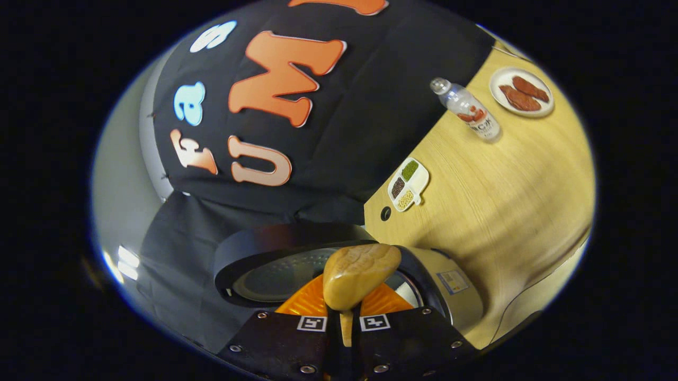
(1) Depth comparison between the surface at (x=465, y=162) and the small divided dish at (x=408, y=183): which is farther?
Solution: the small divided dish at (x=408, y=183)
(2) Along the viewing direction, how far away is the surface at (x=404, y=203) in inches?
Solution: 19.2 inches
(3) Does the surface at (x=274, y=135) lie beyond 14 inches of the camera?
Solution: yes
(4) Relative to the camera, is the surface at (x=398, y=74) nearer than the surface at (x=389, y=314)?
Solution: no
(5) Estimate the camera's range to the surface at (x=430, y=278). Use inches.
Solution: 5.8 inches
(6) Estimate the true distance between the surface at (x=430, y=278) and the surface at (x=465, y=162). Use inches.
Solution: 12.7 inches
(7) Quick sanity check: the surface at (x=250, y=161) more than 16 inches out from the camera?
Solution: yes
